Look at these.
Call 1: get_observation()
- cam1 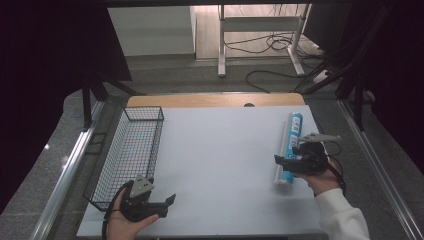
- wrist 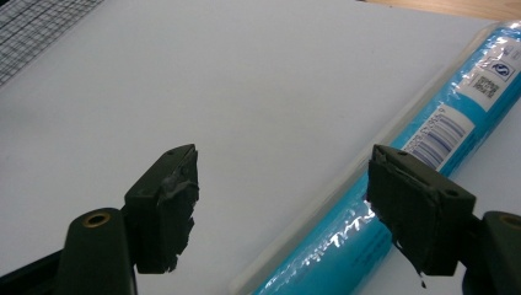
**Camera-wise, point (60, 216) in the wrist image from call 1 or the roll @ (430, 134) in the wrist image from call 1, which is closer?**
The roll @ (430, 134) in the wrist image from call 1

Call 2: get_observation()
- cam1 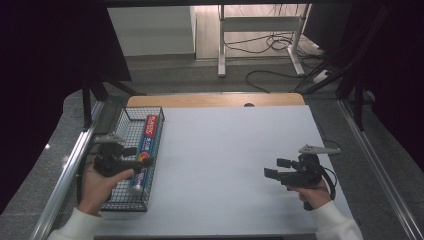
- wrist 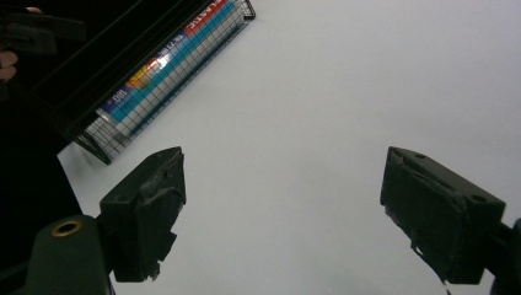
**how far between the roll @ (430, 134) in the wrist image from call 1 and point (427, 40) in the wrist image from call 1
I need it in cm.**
17.8 cm

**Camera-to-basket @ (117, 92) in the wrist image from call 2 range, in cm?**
38.9 cm

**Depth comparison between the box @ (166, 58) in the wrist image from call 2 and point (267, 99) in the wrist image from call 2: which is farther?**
The box @ (166, 58) in the wrist image from call 2

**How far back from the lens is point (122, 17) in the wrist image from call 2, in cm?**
51.3 cm

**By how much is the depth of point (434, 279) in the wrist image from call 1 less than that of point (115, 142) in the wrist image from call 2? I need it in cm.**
22.5 cm

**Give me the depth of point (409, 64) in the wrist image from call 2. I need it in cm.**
26.4 cm

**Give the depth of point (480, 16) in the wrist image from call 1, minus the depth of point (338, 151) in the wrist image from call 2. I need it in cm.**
6.1 cm

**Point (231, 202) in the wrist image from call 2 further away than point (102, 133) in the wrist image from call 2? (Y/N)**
N

